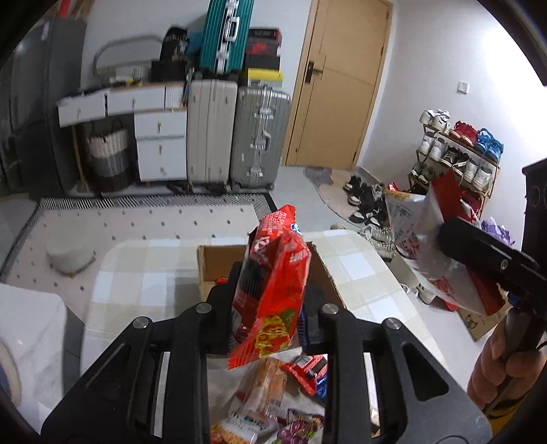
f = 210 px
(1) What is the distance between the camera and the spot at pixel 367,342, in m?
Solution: 0.066 meters
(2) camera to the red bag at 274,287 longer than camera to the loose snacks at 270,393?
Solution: no
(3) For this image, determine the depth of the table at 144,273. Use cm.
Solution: 38.5 centimeters
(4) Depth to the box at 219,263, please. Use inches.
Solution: 13.9 inches
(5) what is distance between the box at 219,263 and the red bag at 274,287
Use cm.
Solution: 29.5 centimeters
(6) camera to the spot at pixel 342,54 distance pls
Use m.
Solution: 1.612 meters
